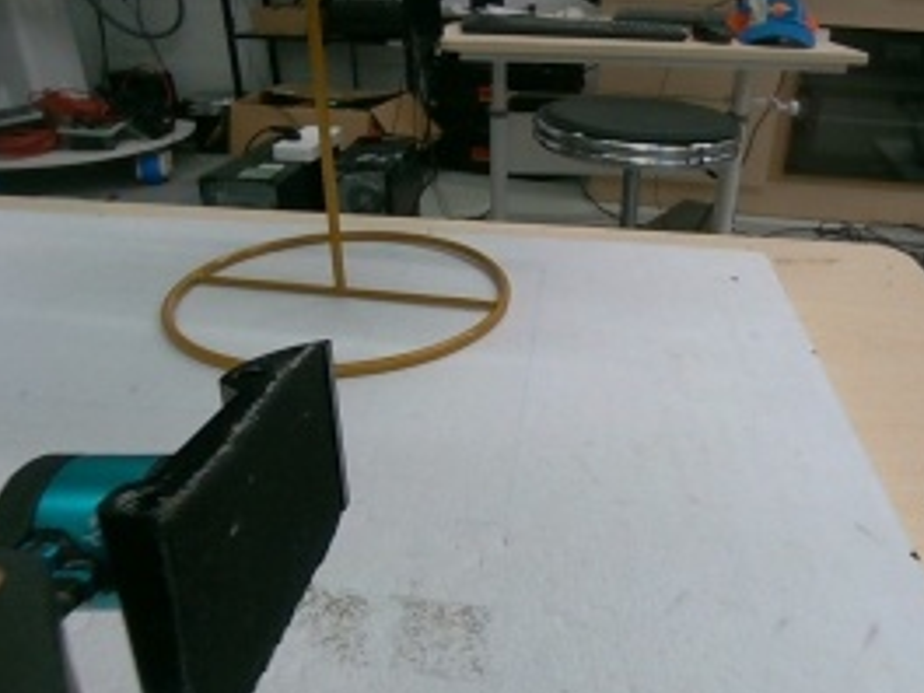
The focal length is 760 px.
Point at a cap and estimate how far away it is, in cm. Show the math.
Location: (768, 22)
Opposite edges: (740, 10), (807, 15)
Size in pixels = √((807 − 740)² + (15 − 10)²) = 67 px
Real size ≈ 12.9 cm
Depth = focal length × real size / size in pixels = 760 × 12.9 / 67 = 146.3 cm
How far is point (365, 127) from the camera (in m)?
2.411
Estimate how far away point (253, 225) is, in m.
0.446
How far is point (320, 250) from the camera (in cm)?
41.8
